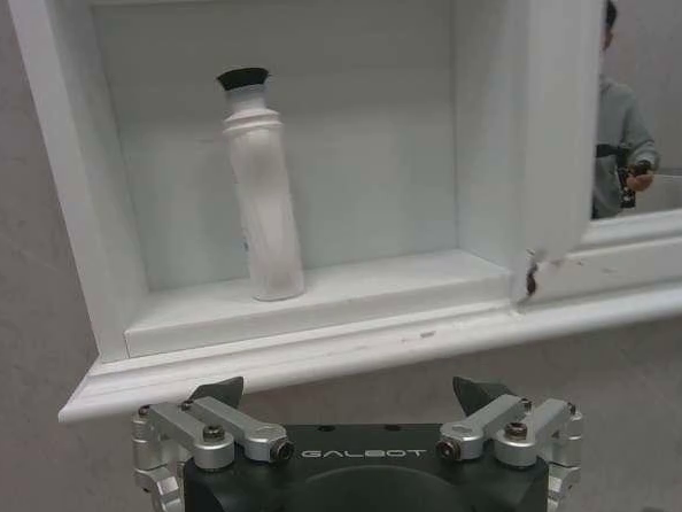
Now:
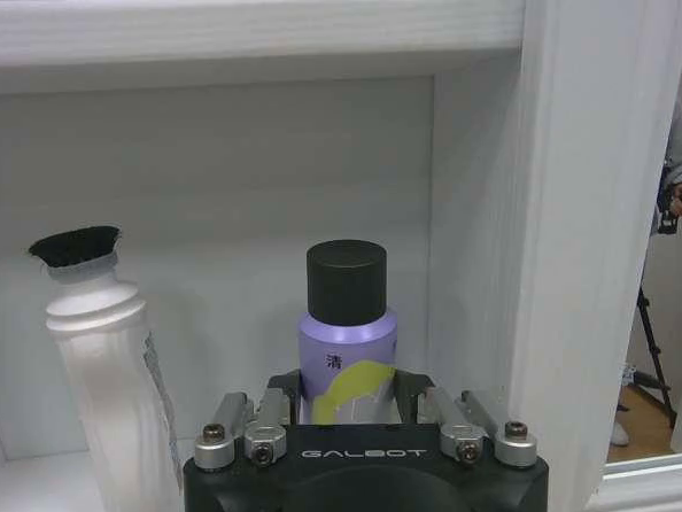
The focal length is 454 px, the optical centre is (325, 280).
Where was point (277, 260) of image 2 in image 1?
[348, 119]
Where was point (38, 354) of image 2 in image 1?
[181, 201]
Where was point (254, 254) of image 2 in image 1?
[332, 115]
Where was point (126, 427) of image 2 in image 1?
[275, 205]
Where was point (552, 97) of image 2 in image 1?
out of view
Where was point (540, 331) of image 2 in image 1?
[537, 104]
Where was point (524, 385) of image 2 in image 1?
[531, 143]
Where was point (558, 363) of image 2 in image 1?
[551, 126]
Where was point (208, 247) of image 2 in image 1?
[301, 111]
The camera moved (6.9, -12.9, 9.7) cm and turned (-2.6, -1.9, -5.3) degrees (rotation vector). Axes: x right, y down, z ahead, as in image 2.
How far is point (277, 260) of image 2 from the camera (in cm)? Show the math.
Same point in image 1: (348, 119)
Lens distortion: small
With the camera's turn undone = (348, 119) rotated by (2.6, 1.9, 5.3) degrees = (380, 99)
Parallax in y = 99 - 260 = -161 px
Pixels from centre = 99 - 280 = -181 px
Depth = (focal length * move down - pixels from centre * move ahead) / parallax = (454 * (-12.9) - (-181) * 9.7) / (-161) = (-5856.6 - (-1755.7)) / (-161) = -4100.9 / (-161) = 25.5 cm
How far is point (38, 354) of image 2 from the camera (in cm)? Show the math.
Same point in image 1: (181, 201)
Lens distortion: small
With the camera's turn undone = (181, 201) rotated by (2.6, 1.9, 5.3) degrees = (205, 168)
Parallax in y = 168 - 354 = -186 px
Pixels from centre = 168 - 280 = -112 px
Depth = (focal length * move down - pixels from centre * move ahead) / parallax = (454 * (-12.9) - (-112) * 9.7) / (-186) = (-5856.6 - (-1086.4)) / (-186) = -4770.2 / (-186) = 25.6 cm
